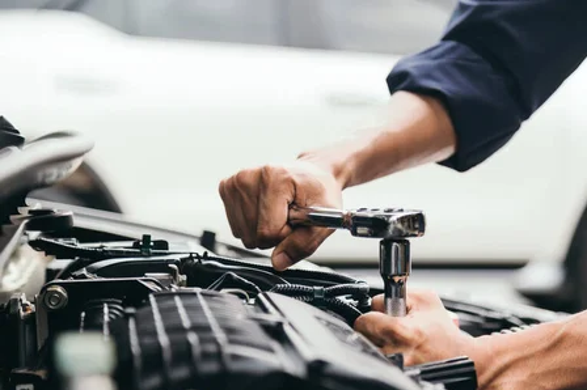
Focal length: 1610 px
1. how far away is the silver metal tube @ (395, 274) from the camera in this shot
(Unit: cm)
~167.6 centimetres.
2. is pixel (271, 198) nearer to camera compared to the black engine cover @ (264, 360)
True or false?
False.
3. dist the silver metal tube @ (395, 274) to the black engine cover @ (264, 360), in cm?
~39.0 centimetres.
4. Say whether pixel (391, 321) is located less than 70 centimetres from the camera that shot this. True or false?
False.
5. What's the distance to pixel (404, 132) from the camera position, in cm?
~219.8 centimetres.
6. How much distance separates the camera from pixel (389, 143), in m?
~2.203 metres.
